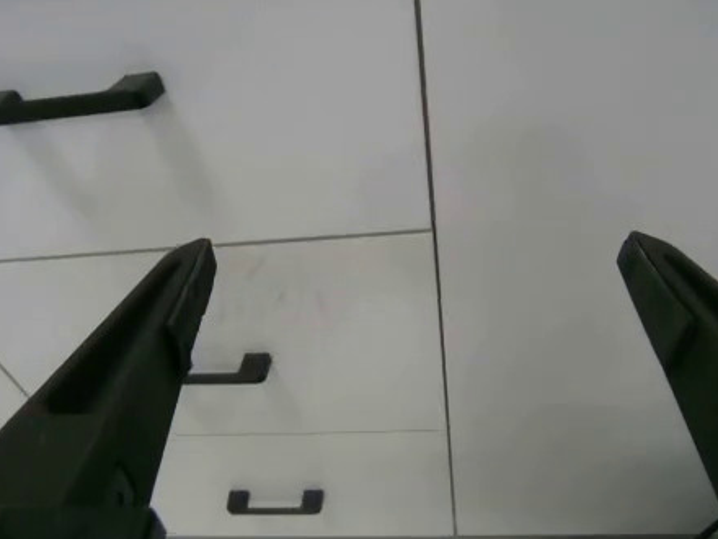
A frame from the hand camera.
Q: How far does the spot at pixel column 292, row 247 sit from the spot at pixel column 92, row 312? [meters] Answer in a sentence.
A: The direct distance between the spot at pixel column 92, row 312 and the spot at pixel column 292, row 247 works out to 0.173 m.
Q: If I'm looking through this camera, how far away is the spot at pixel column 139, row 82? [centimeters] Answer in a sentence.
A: In this image, the depth of the spot at pixel column 139, row 82 is roughly 26.8 cm.
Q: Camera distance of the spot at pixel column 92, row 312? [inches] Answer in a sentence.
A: In camera coordinates, the spot at pixel column 92, row 312 has a depth of 15.8 in.
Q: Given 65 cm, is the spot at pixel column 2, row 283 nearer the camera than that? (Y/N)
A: Y.
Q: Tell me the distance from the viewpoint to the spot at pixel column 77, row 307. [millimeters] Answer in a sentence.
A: The estimated depth of the spot at pixel column 77, row 307 from the camera is 399 mm.
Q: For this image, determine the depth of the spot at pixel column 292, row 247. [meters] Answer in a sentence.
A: The camera is separated from the spot at pixel column 292, row 247 by 0.337 m.
